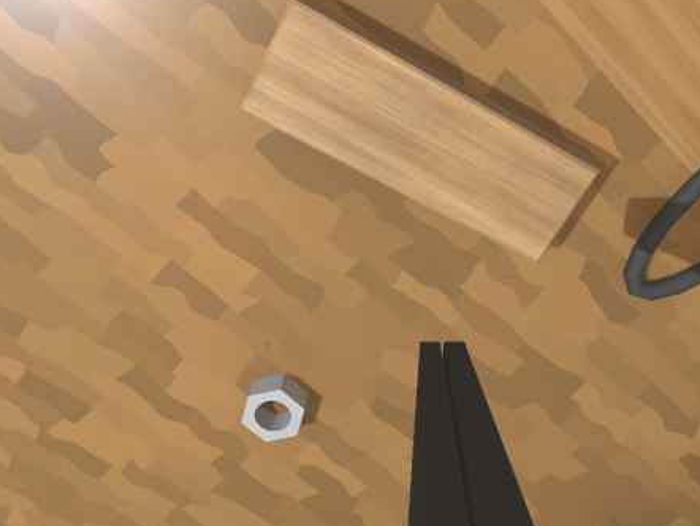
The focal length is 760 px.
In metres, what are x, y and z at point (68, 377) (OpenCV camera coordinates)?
(-0.096, 0.039, 0.267)

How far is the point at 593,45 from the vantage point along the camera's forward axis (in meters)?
0.213

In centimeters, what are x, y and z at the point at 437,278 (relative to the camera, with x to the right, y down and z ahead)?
(2.9, 0.5, 24.6)

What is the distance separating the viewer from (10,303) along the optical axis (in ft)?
0.840

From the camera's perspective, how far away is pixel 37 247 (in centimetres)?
24.7

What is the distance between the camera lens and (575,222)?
236 mm

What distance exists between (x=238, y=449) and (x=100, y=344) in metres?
0.061

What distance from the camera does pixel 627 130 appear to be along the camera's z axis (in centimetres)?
22.3

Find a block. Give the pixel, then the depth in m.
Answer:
(417, 130), 0.208 m

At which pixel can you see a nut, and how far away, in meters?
[271,420], 0.266 meters

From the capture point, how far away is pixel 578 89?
219mm

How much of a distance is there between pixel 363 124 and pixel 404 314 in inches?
2.82

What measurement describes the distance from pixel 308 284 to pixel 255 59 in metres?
0.073

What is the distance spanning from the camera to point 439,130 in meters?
0.208

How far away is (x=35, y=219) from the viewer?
0.243 metres

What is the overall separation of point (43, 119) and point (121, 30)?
0.120ft
